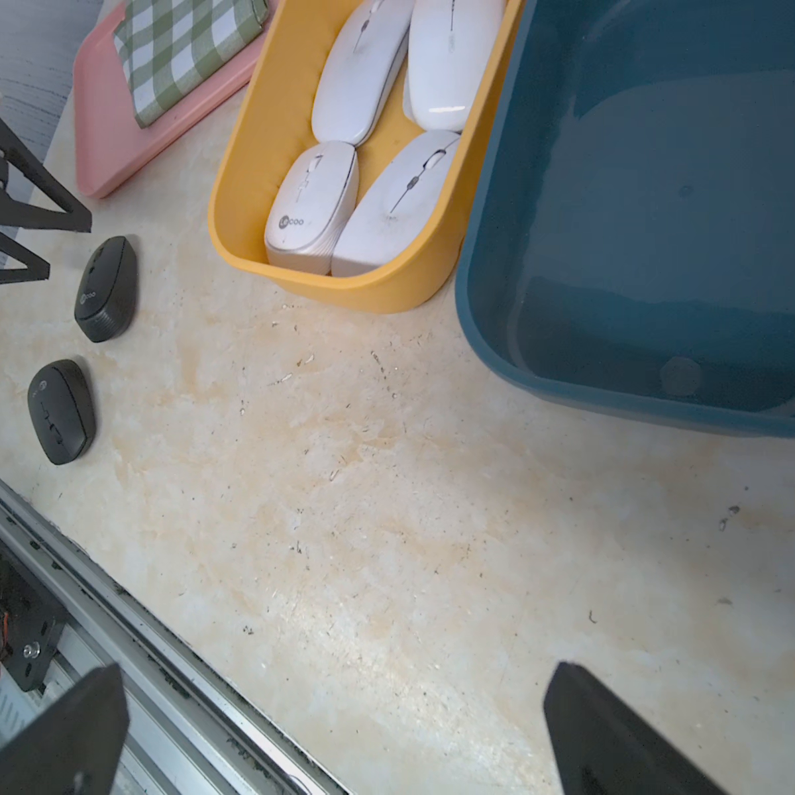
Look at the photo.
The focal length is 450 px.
Operator: Suppose someone mistakenly exchanged the positions of the black mouse located at (x=107, y=285) and the white mouse located at (x=368, y=51). Would the white mouse located at (x=368, y=51) end up on the left or right of the black mouse located at (x=107, y=285) from this camera's view?
Options: left | right
Robot: left
Operator: If this photo were printed on thin paper and held up to a light, would the white mouse located at (x=368, y=51) look to the right or left of the black mouse located at (x=107, y=285) when seen from the front?
Options: left | right
Robot: right
Operator: If y grows downward from the top of the photo, does the white mouse located at (x=368, y=51) have a bigger y than the black mouse located at (x=107, y=285)?
Options: yes | no
Robot: no
Operator: If the photo were rotated 90 degrees clockwise, which would be further right: the white mouse located at (x=368, y=51) or the black mouse located at (x=107, y=285)?
Options: the white mouse | the black mouse
Robot: the white mouse
